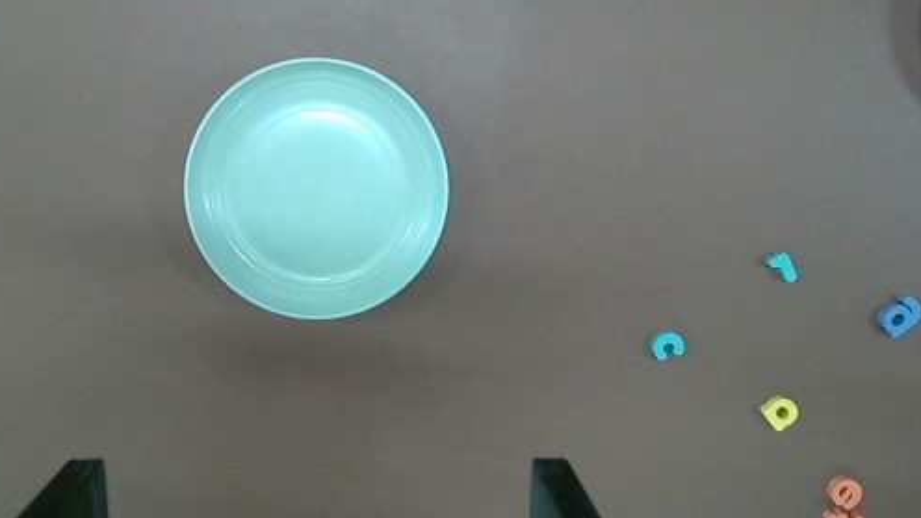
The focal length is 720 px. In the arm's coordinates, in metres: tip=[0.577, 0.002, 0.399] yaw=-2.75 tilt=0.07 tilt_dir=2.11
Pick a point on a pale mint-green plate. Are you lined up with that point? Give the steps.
Pale mint-green plate: pixel (316, 166)
Spot straight below the gripper: (347, 202)
Offset right in the picture ≈ -0.024 m
Offset up in the picture ≈ 0.029 m
Picture right, in the arm's axes = (cos(yaw), sin(yaw)) = (cos(-2.75), sin(-2.75)) = (-0.924, -0.382)
Picture up, in the arm's axes = (-sin(yaw), cos(yaw)) = (0.382, -0.924)
Move = offset right * picture right + offset up * picture up = -0.024 * (-0.924, -0.382) + 0.029 * (0.382, -0.924) = (0.033, -0.018) m
Target = tip + move = (0.577, 0.002) + (0.033, -0.018) = (0.610, -0.016) m
Length of the move = sqrt(0.033^2 + (-0.018)^2) = 0.038 m
Lined up (within 0.02 m)? 0.038 >= 0.02, so no
